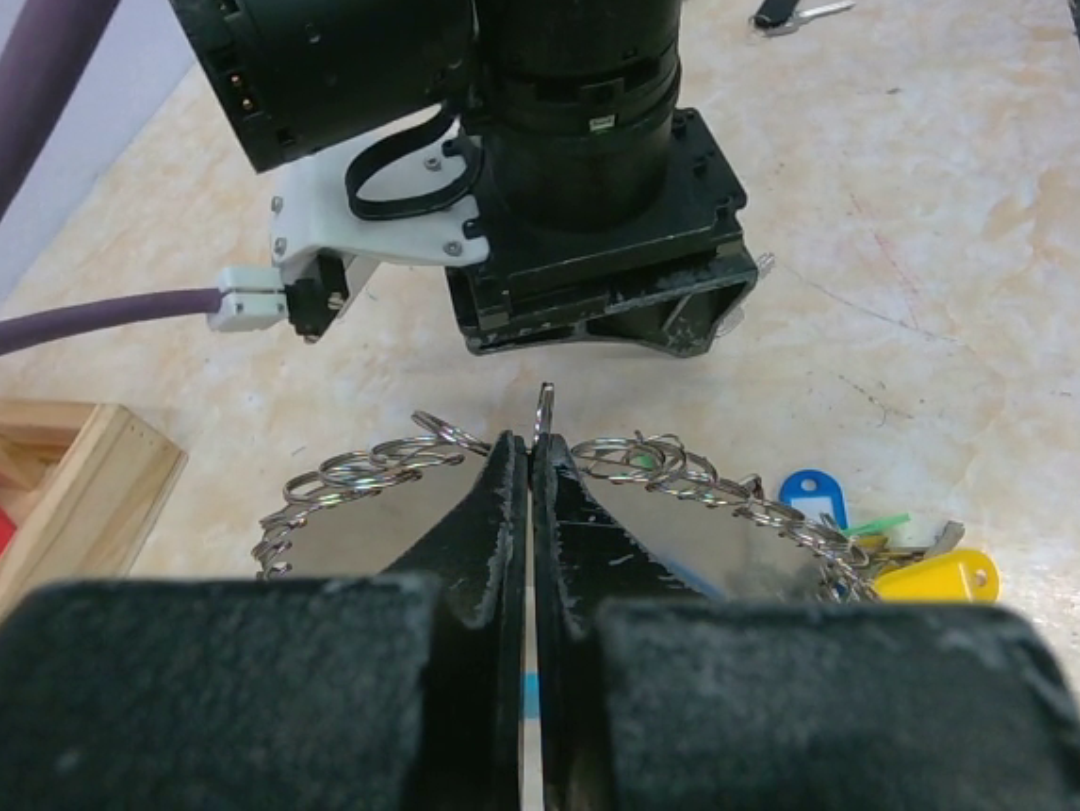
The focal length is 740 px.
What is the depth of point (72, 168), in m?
0.617
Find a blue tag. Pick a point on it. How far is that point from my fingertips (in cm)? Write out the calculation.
Where the fingertips would meet: at (534, 454), depth: about 14.9 cm
Blue tag: at (811, 491), depth: about 27.5 cm
Forward = object depth - fingertip depth = 27.5 - 14.9 = 12.6 cm
Right of the fingertips: about 10.5 cm
Down from the fingertips: about 3.0 cm
Total distance = sqrt(forward^2 + right^2 + down^2) = sqrt(12.6^2 + 10.5^2 + 3.0^2) = 16.7 cm
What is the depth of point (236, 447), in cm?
38.8
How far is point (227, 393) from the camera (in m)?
0.416
